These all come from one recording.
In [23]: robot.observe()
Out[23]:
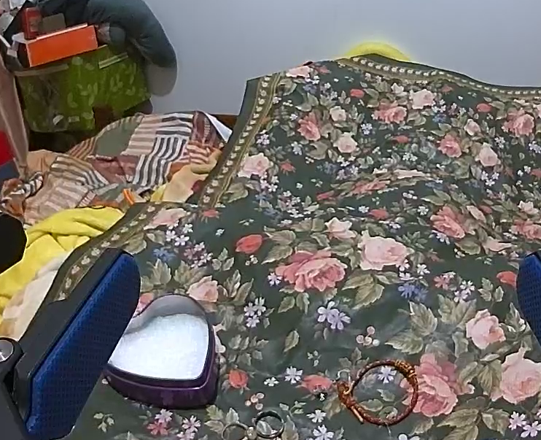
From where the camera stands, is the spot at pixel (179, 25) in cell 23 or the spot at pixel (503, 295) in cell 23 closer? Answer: the spot at pixel (503, 295) in cell 23
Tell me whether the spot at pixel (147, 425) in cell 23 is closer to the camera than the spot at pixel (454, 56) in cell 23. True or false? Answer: true
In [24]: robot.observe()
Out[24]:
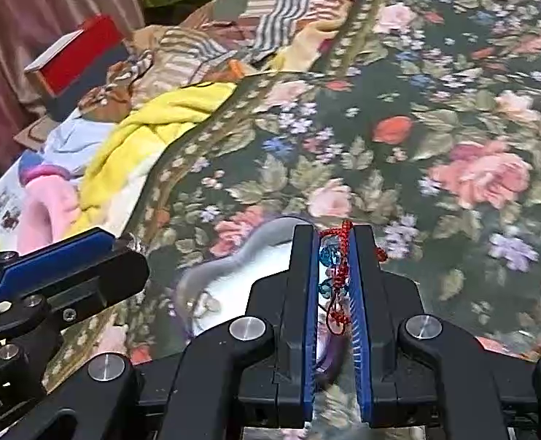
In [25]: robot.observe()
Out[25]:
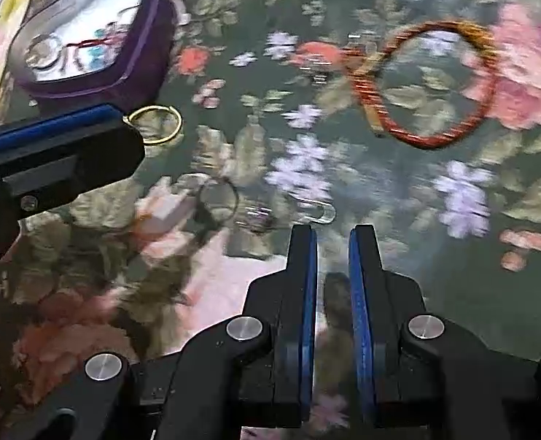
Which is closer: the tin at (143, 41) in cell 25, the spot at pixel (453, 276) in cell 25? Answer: the spot at pixel (453, 276) in cell 25
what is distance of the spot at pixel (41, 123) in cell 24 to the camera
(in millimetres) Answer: approximately 1222 millimeters
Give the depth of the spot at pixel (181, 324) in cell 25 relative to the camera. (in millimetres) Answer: approximately 163 millimeters
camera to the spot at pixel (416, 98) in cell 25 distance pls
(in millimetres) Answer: approximately 168 millimeters
